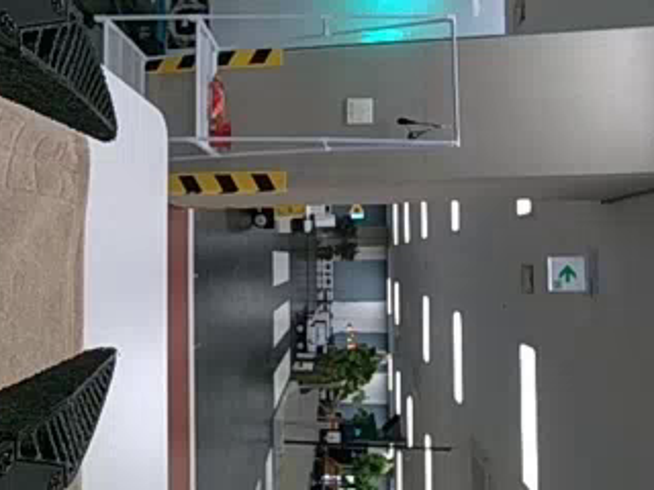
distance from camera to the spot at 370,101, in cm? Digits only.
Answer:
216.3
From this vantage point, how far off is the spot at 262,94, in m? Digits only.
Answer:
2.189
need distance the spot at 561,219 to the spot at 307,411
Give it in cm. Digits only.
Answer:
635.5
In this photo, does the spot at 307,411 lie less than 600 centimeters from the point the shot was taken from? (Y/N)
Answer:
N
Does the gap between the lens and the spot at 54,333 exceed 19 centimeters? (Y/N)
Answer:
Y
